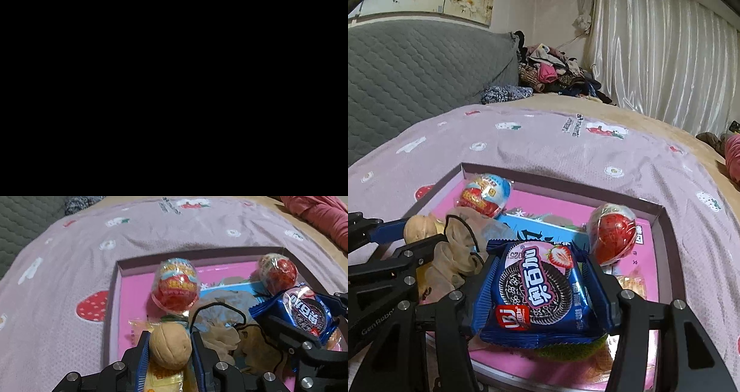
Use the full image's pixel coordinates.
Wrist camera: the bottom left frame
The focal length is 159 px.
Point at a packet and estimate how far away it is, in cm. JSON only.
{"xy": [303, 310], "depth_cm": 9.6}
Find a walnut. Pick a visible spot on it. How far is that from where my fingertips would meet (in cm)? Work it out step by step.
Where the fingertips would meet: at (171, 335), depth ≈ 13.1 cm
Walnut: at (170, 347), depth ≈ 9.9 cm
Ahead = object depth - fingertip depth = 9.9 - 13.1 = -3.2 cm
Right of the fingertips ≈ -0.1 cm
Down from the fingertips ≈ -0.1 cm
Distance = sqrt(ahead^2 + right^2 + down^2) = sqrt((-3.2)^2 + (-0.1)^2 + (-0.1)^2) = 3.2 cm
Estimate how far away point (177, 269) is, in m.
0.165
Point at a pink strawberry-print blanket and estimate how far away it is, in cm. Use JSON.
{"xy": [59, 286], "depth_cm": 22.2}
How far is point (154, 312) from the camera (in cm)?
18.6
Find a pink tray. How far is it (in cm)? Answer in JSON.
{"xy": [133, 296], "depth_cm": 20.4}
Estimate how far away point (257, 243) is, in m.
0.286
